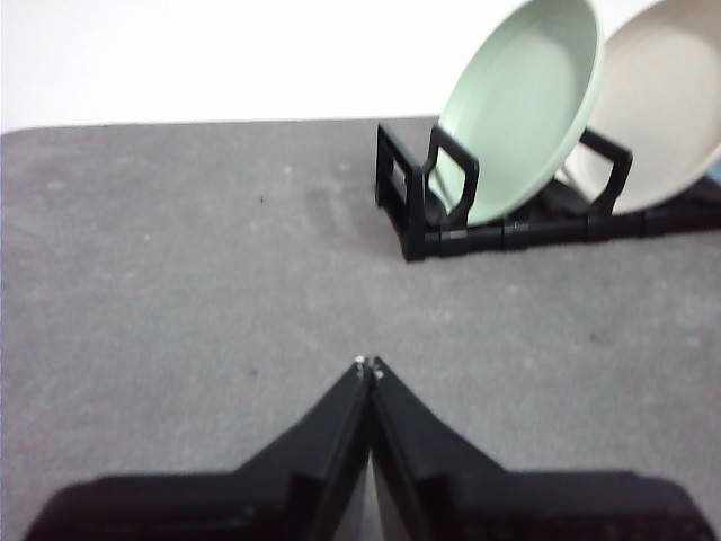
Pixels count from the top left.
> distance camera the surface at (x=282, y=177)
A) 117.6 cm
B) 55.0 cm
B
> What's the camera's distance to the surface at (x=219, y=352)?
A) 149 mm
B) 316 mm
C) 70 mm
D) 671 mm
B
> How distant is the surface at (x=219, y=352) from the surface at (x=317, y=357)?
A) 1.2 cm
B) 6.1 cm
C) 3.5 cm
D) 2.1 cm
B
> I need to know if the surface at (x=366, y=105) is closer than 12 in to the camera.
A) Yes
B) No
B
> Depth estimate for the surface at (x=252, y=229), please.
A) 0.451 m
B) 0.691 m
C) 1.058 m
A
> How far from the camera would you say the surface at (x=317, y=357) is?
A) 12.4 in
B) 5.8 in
A
